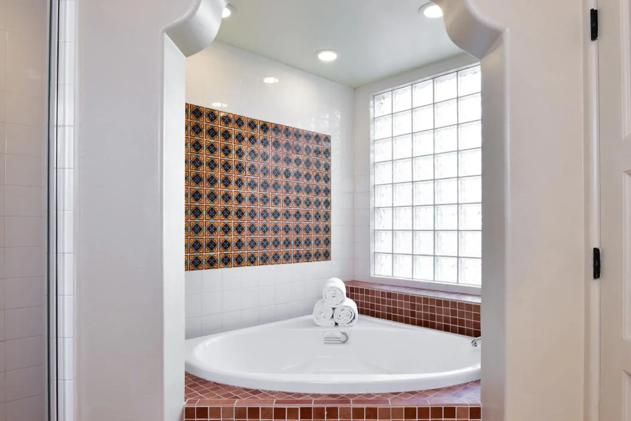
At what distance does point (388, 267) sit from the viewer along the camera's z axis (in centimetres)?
343

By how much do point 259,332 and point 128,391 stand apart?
4.27ft

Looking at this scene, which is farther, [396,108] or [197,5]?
[396,108]

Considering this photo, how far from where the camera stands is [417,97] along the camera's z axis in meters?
3.27

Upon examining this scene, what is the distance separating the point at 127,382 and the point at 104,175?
2.35ft

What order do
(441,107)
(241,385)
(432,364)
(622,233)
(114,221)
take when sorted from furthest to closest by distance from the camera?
(441,107) > (432,364) > (241,385) > (114,221) > (622,233)

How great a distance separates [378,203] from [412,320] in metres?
1.07

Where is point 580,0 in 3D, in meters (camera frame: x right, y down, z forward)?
(0.89, -0.70, 1.45)

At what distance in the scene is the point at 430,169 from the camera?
10.3ft

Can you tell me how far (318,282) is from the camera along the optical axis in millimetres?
3321

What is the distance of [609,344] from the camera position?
129cm

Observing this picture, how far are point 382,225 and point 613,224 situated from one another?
2.23m

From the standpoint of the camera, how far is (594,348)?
1.36m

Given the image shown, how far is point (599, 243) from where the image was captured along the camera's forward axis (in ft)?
4.45

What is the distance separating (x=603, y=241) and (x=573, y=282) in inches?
6.7

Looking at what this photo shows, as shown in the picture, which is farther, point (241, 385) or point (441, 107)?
point (441, 107)

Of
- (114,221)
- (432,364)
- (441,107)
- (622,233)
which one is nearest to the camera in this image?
(622,233)

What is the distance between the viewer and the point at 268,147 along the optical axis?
3.03 meters

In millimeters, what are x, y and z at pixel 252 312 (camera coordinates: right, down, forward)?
(-434, 706, 2894)

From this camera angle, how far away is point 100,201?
1472mm

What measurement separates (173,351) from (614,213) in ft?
5.05

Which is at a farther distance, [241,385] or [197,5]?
[241,385]

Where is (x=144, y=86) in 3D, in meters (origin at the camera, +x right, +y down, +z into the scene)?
(-0.59, -0.42, 1.49)
